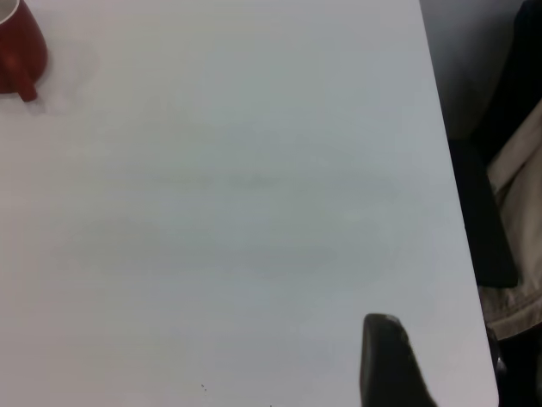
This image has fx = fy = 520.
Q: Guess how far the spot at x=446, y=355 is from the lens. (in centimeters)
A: 47 centimeters
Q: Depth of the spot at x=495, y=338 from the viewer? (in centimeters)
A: 75 centimeters
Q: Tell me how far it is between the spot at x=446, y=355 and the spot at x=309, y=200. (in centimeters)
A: 19 centimeters
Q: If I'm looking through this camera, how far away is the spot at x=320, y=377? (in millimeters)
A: 449 millimeters
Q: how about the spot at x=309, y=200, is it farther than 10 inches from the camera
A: yes
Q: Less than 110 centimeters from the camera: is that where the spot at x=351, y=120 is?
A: yes
